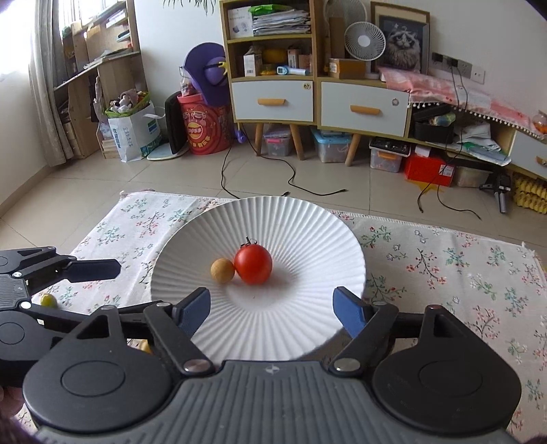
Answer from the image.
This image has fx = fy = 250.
the white ribbed plate near (307, 218) or the red tomato near (253, 264) farther away:
the white ribbed plate
camera depth of the flowered cloth near (461, 266):
25.8 cm
measured distance the flowered cloth near (461, 266) to the small tan round fruit near (222, 269):
29.3 cm
depth excess of the spot at (166, 106) over the spot at (367, 30):
35.7 cm
sensor-to-small tan round fruit near (222, 269) distance:
25.0 cm
the spot at (95, 174) vs the spot at (82, 271) closest:
the spot at (82, 271)
